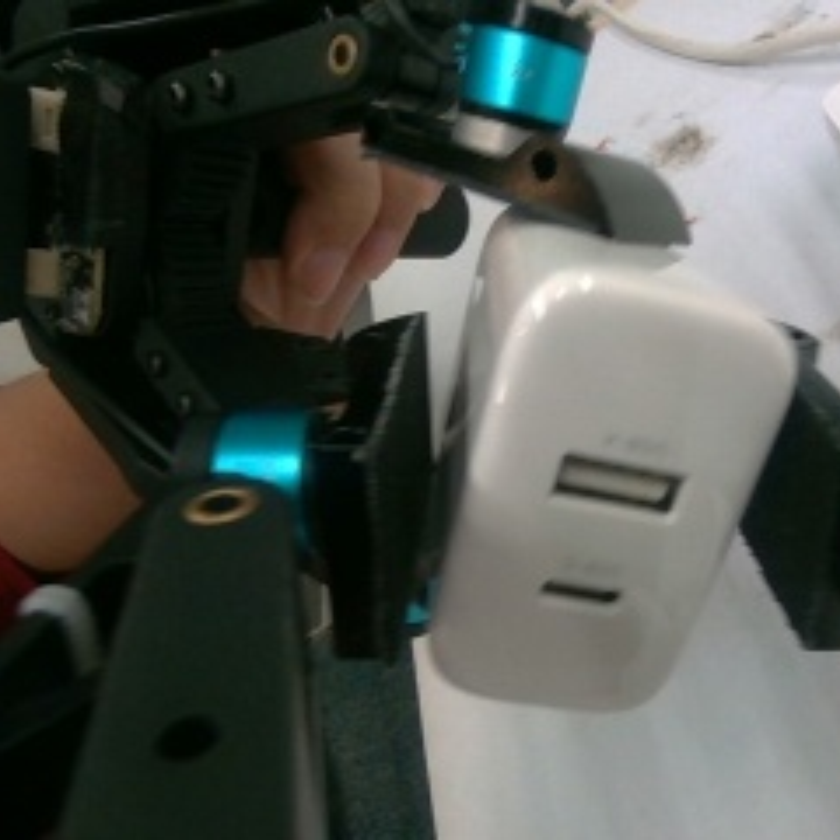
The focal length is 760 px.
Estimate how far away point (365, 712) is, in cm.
34.5
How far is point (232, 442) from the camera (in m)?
0.087
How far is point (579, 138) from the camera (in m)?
0.379
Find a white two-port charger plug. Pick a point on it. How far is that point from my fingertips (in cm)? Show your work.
Where the fingertips would meet: at (572, 477), depth ~ 11.2 cm
White two-port charger plug: at (624, 376), depth ~ 8.3 cm
Ahead = object depth - fingertip depth = 8.3 - 11.2 = -2.9 cm
Right of the fingertips ~ 0.3 cm
Down from the fingertips ~ -1.3 cm
Distance = sqrt(ahead**2 + right**2 + down**2) = sqrt((-2.9)**2 + 0.3**2 + (-1.3)**2) = 3.2 cm
